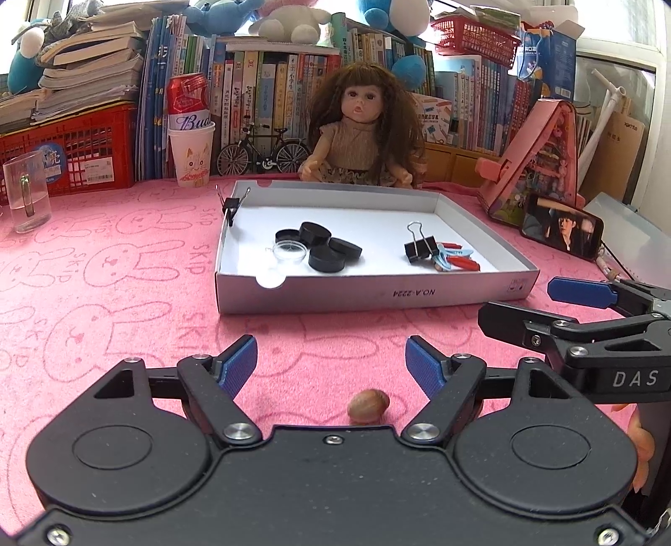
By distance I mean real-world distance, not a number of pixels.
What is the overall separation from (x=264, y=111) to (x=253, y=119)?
1.05 inches

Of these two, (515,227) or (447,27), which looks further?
(447,27)

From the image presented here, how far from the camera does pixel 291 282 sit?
0.212 m

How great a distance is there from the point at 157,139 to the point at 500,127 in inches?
30.15

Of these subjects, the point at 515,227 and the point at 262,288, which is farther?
the point at 515,227

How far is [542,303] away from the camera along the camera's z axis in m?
0.288

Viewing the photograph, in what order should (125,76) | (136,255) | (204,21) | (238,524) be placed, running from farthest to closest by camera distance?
(204,21), (125,76), (136,255), (238,524)

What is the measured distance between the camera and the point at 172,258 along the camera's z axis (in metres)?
0.274

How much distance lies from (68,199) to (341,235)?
47.7 cm

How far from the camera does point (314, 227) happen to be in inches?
12.89

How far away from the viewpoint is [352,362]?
19.7cm

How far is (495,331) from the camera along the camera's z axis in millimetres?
143

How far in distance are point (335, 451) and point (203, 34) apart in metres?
0.654

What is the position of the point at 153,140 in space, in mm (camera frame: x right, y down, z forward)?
(-318, -219, 456)

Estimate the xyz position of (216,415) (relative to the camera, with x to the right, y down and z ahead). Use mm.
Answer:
(-28, 35, 64)

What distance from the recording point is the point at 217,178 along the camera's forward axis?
50.7cm

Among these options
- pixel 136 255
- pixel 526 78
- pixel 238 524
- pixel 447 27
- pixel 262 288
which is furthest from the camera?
pixel 526 78

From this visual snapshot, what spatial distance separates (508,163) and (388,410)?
51.5cm

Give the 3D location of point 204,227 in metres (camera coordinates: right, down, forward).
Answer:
(-0.150, -0.044, 0.341)

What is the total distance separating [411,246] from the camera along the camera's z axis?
32.5 cm

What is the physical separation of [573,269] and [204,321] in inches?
19.46

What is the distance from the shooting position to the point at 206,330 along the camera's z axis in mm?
203

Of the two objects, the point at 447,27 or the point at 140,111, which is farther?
the point at 447,27
